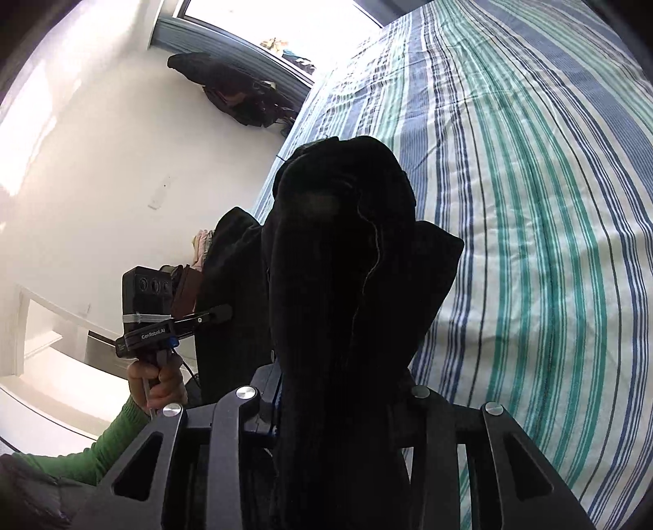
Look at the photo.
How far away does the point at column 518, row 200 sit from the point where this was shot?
18.9 cm
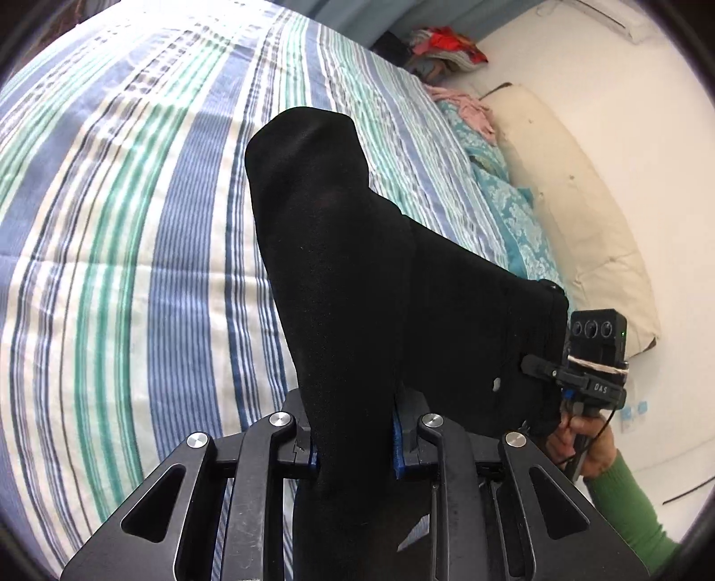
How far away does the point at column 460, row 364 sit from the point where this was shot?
17.4 cm
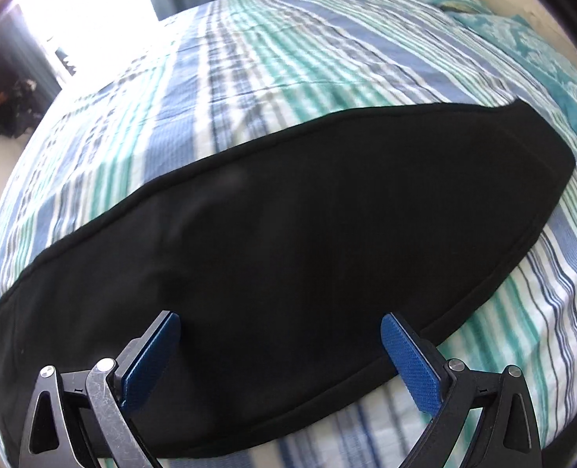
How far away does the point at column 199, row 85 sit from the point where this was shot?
23.3 cm
